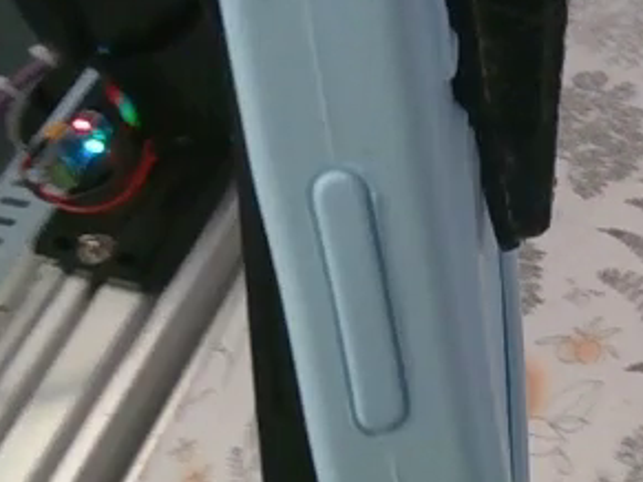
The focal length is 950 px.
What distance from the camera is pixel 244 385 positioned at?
396 mm

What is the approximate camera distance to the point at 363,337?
0.063 meters

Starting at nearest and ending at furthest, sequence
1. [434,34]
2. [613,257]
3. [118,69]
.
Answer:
[434,34]
[613,257]
[118,69]

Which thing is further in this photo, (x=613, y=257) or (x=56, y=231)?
(x=56, y=231)

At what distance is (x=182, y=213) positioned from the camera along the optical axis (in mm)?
449

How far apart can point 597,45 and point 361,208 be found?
16.49 inches

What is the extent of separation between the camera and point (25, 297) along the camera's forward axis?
45.4 cm

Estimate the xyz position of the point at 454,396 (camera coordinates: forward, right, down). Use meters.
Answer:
(0.064, 0.009, 0.011)

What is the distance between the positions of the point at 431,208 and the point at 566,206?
352 millimetres

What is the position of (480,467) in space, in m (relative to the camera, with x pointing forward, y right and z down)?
(0.065, 0.011, 0.016)

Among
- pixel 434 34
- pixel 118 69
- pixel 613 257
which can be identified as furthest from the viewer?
pixel 118 69

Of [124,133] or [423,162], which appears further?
[124,133]

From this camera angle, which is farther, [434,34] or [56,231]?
[56,231]

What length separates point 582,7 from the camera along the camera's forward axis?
46.7 centimetres

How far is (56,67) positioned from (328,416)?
1.626 ft

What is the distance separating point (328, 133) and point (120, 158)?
408mm

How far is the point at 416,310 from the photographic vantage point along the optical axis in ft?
0.206

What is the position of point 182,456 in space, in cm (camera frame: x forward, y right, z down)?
(38.6, -5.3, 8.5)

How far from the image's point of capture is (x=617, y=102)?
1.390 feet

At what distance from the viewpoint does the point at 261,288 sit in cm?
7.0

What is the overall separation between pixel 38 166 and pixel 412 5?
16.78 inches

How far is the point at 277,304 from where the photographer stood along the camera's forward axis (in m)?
0.070

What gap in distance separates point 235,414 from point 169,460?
3.1cm
